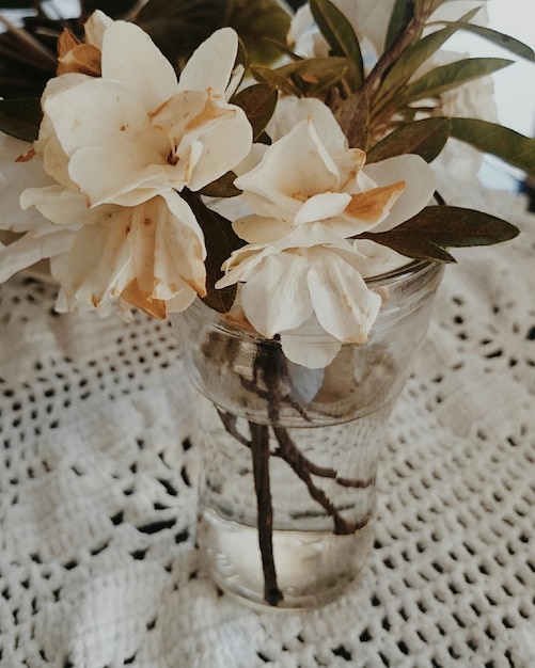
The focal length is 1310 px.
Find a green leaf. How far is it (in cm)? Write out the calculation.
Pixel: (444, 232)
Endpoints: (359, 236), (515, 227)
Apparent size = sqrt((515 - 359)**2 + (236 - 227)**2) = 156 px
True size ~ 4.8 cm
Depth = focal length * true size / apparent size = 1310 * 4.8 / 156 = 40.3 cm
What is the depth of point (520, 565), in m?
0.544
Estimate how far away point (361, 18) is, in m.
0.431
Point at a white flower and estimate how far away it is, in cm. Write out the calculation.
Pixel: (317, 233)
Endpoints: (289, 359), (334, 120)
Apparent size = sqrt((334 - 289)**2 + (359 - 120)**2) = 243 px
True size ~ 7.0 cm
Depth = focal length * true size / apparent size = 1310 * 7.0 / 243 = 37.7 cm
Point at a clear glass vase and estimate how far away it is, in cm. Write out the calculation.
Pixel: (295, 445)
Endpoints: (247, 599), (368, 282)
Apparent size = sqrt((368 - 247)**2 + (599 - 282)**2) = 339 px
True size ~ 13.1 cm
Depth = focal length * true size / apparent size = 1310 * 13.1 / 339 = 50.6 cm
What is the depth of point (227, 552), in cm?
53.6
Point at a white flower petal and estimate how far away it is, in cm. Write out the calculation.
Pixel: (100, 117)
Endpoints: (44, 104), (166, 142)
Apparent size = sqrt((166 - 44)**2 + (142 - 104)**2) = 128 px
True size ~ 3.5 cm
Depth = focal length * true size / apparent size = 1310 * 3.5 / 128 = 35.8 cm
